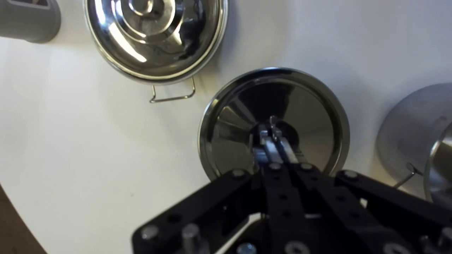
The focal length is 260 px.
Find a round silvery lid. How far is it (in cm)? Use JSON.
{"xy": [157, 36], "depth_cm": 18.1}
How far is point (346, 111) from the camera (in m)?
0.211
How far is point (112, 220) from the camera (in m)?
0.266
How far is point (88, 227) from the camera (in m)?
0.272
